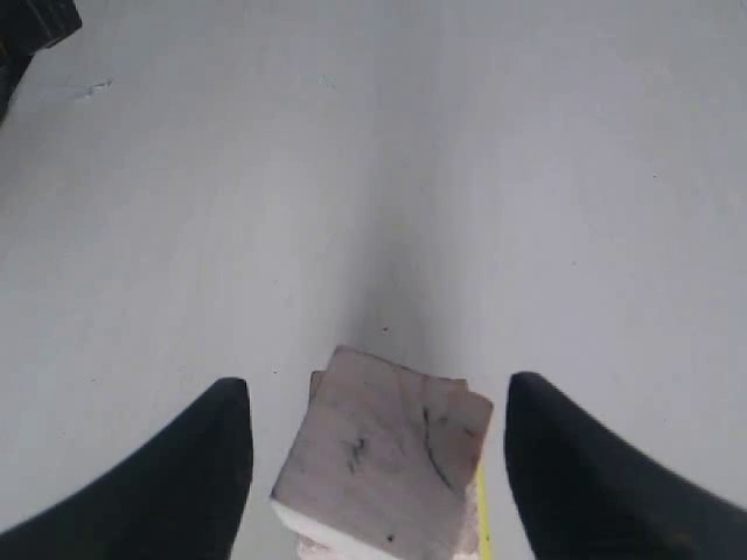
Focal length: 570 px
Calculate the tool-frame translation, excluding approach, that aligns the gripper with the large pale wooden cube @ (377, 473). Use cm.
0.0 left, then 1.4 down

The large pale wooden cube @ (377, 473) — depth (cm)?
12.5

